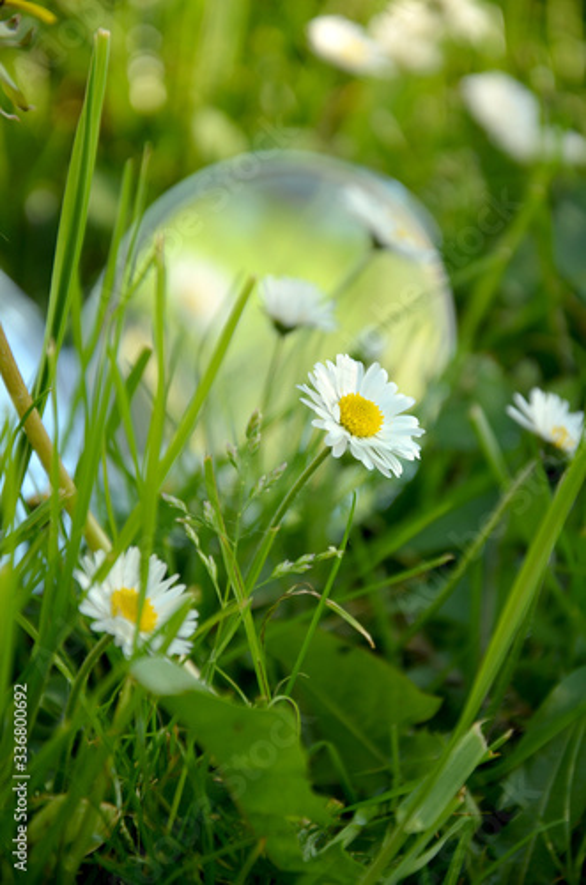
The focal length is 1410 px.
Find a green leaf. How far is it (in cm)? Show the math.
Pixel: (254, 767)
Opposite edges: (160, 659), (347, 880)
Apparent span = √((347 - 160)² + (880 - 659)²) = 289 px
Actual span ≈ 5.2 cm
Distance = focal length × actual span / apparent span = 1410 × 5.2 / 289 = 25.4 cm
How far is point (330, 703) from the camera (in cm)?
31.8
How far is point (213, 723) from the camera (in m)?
0.247
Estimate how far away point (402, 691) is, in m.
0.316
